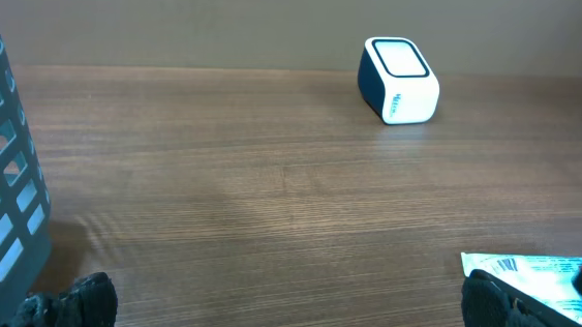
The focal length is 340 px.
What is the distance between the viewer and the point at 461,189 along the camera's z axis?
38.6 centimetres

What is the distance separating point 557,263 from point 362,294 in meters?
0.163

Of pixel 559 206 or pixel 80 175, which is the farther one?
pixel 559 206

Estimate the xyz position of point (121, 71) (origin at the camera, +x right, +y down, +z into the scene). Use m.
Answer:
(-0.275, -0.149, 0.546)

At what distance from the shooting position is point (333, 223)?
0.326 metres

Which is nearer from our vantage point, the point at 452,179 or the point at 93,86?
the point at 452,179

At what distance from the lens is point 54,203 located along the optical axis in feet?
1.024

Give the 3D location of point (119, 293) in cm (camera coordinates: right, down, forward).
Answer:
(-12.9, 9.7, 24.8)

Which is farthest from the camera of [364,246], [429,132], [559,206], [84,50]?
[84,50]

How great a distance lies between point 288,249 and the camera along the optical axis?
295 mm

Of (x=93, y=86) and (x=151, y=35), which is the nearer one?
(x=93, y=86)

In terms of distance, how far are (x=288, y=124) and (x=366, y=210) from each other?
177mm

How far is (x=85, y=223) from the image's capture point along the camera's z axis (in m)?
0.298

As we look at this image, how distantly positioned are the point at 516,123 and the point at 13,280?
64.0 cm

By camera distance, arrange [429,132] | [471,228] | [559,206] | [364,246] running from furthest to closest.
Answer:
[429,132] > [559,206] > [471,228] > [364,246]

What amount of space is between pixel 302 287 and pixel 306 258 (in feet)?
0.096

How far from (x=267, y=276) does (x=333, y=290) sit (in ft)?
0.178

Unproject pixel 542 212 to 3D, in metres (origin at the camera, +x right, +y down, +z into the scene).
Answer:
(0.278, 0.054, 0.366)

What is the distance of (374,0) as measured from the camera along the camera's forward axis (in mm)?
569

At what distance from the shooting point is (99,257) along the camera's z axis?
0.271m

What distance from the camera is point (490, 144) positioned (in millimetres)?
475

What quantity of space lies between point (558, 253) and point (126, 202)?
42.1cm

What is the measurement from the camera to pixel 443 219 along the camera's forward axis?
0.342 meters
